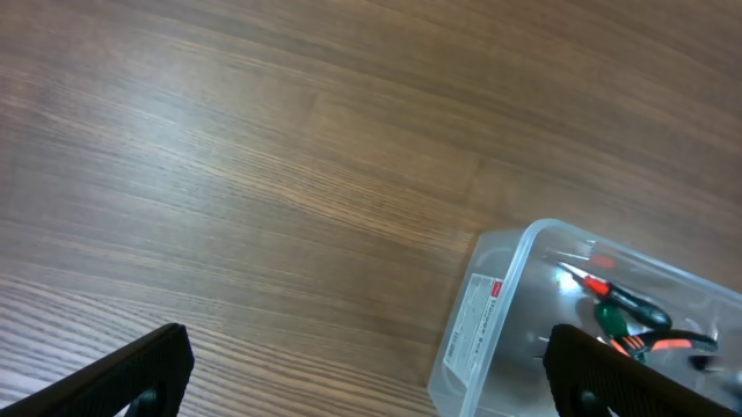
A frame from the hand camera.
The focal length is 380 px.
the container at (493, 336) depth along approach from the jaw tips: 11.7 cm
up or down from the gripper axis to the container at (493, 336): down
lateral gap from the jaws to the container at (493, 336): right by 8.2 cm
